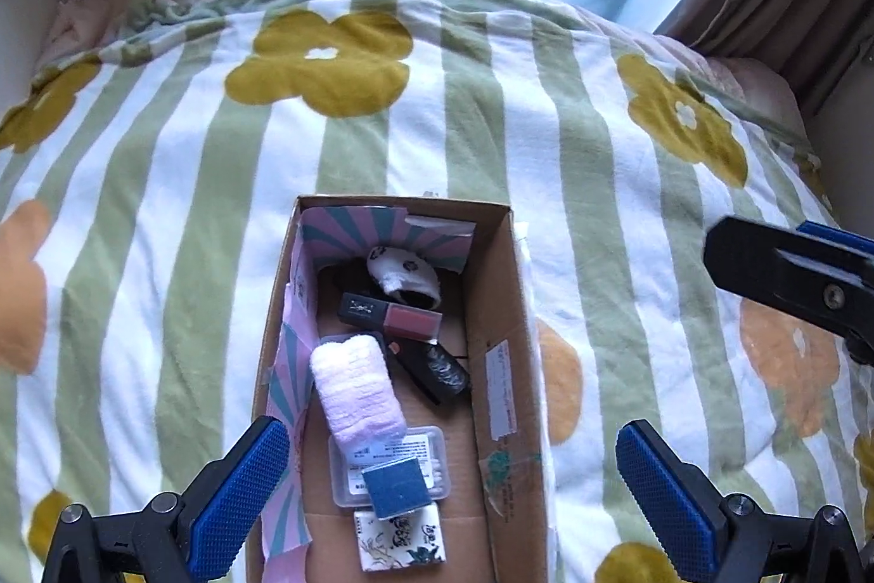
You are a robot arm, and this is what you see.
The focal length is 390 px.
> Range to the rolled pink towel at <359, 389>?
Approximately 26.0 centimeters.
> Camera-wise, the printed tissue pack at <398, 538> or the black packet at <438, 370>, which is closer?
The printed tissue pack.
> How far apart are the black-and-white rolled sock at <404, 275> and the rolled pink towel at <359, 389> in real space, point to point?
Approximately 9.9 centimeters.
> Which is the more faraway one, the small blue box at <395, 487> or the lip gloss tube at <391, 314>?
The lip gloss tube.
